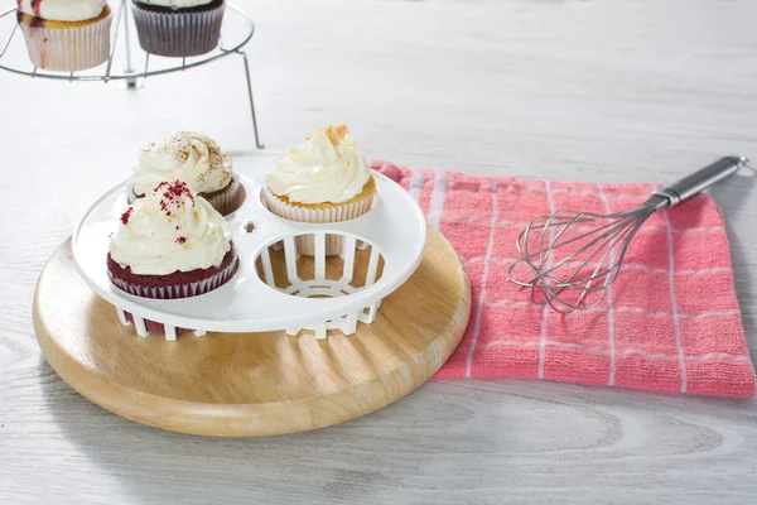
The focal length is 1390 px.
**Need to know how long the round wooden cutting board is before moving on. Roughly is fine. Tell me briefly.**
Maybe 23 cm.

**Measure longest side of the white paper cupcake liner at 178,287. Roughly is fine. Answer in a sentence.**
It's about 7 cm long.

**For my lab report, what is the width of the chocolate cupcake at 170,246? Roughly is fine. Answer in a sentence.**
I'd put it at 7 cm.

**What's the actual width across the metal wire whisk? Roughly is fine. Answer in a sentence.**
I'd estimate 5 cm.

